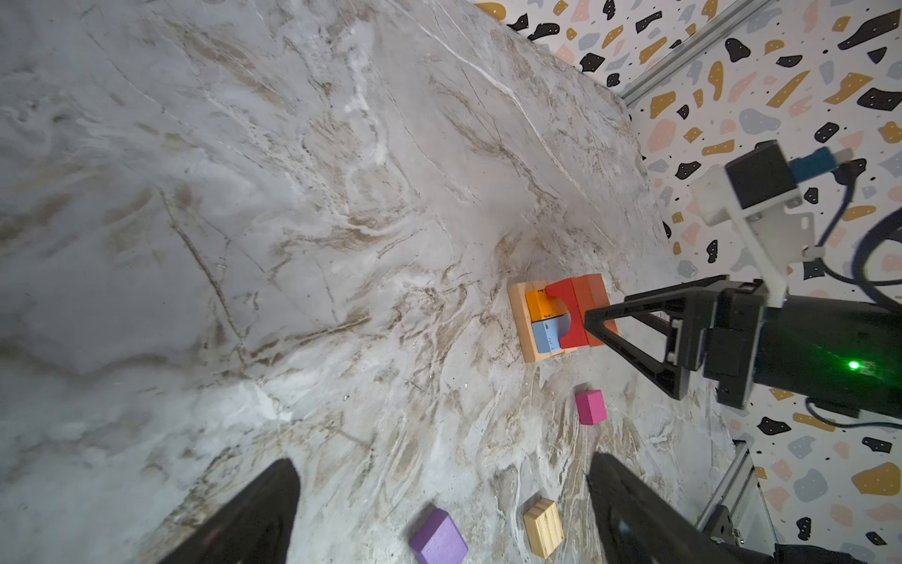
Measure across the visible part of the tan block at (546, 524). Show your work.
Real size ≈ 3.4 cm
Edges: (525, 530), (561, 521)
Size in the image = √((561 − 525)² + (530 − 521)²) = 37 px
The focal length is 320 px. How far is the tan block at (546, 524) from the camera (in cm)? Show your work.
Depth = focal length × real size / size in the image = 320 × 3.4 / 37 = 29.4 cm
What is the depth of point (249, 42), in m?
0.233
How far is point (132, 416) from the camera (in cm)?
15.5
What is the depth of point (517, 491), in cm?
27.9
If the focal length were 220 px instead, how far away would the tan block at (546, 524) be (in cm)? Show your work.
Depth = focal length × real size / size in the image = 220 × 3.4 / 37 = 20.2 cm
